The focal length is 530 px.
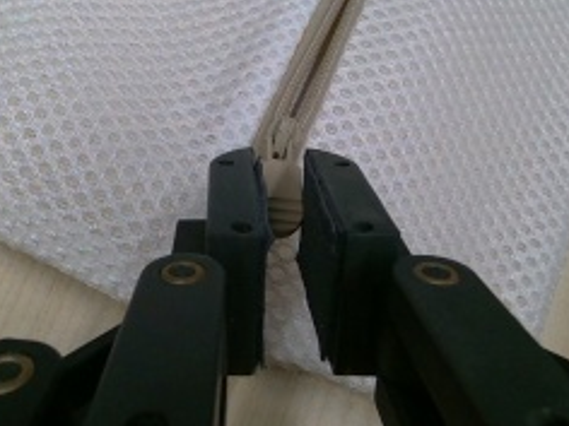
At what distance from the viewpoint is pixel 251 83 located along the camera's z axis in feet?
0.445

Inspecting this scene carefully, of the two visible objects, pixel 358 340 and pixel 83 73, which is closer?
pixel 358 340

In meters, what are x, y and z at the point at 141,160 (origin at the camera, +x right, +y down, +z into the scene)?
(-0.035, -0.013, 0.123)

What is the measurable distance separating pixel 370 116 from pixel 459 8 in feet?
0.161

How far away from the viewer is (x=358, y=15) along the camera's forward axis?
14.7 cm

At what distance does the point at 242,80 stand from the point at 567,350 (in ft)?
0.350

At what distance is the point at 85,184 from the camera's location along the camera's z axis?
0.390 ft

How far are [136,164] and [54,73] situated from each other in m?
0.031

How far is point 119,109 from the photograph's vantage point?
12.6cm

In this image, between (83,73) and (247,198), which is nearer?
(247,198)

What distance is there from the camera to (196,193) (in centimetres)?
11.6

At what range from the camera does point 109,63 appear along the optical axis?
12.9 cm

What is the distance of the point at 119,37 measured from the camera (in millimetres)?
133

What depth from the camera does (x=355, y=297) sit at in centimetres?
8.1

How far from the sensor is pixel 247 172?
3.74 inches

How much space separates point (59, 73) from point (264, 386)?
9.0 cm

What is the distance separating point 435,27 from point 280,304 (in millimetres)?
94

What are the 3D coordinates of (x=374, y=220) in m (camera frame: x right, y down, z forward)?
(0.014, 0.001, 0.082)

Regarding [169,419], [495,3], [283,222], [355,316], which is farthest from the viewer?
[495,3]

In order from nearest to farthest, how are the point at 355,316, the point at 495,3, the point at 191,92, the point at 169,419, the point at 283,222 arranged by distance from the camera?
the point at 169,419 → the point at 355,316 → the point at 283,222 → the point at 191,92 → the point at 495,3

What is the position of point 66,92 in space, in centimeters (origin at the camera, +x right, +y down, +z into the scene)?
(-5.3, -3.0, 12.3)

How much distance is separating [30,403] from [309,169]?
0.063 metres
